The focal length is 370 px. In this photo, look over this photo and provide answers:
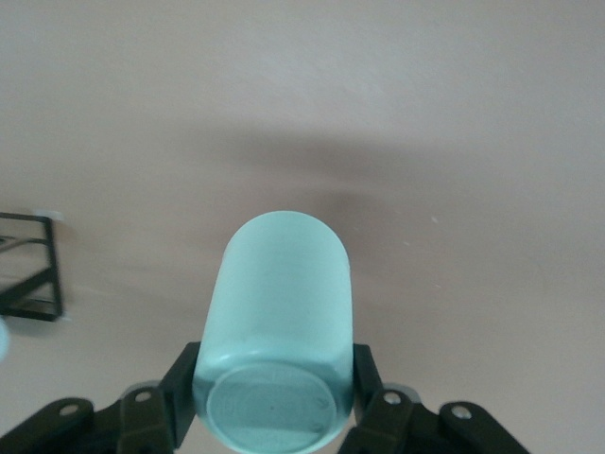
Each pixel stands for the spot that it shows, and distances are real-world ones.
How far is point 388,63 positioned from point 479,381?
1.284 feet

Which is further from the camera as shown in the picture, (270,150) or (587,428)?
(587,428)

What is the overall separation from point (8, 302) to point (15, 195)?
0.123m

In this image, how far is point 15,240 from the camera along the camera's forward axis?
42.3 centimetres

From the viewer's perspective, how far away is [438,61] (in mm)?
343

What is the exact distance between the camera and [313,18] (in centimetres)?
33.7

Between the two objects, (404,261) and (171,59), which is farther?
(404,261)

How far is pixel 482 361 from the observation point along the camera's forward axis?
446 mm

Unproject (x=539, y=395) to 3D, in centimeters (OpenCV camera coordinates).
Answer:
(29.6, 21.1, 45.8)

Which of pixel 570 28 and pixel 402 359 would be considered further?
pixel 402 359

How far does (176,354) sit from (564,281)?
0.471 m

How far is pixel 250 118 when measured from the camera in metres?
0.369

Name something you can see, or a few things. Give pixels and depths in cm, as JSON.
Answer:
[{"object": "cup", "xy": [279, 303], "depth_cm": 13.7}]

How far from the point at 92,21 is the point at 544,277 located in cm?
54.0

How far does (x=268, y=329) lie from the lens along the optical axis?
0.413ft

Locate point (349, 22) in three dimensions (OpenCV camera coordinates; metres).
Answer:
(0.041, -0.191, 0.337)

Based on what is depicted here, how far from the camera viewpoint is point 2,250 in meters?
0.427

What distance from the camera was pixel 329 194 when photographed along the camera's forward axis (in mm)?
390
